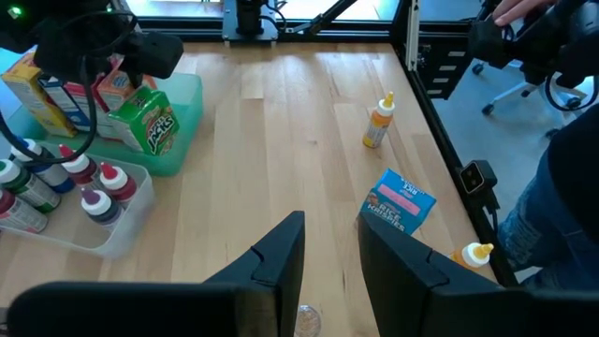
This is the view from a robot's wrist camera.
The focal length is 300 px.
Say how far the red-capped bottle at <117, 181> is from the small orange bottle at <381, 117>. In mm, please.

about 400 millimeters

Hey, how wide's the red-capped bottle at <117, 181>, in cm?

about 3.1 centimeters

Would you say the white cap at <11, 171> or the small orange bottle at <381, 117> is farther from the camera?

the small orange bottle

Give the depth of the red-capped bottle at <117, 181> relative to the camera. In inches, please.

about 15.0 inches

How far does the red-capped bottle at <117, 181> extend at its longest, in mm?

about 56 millimeters

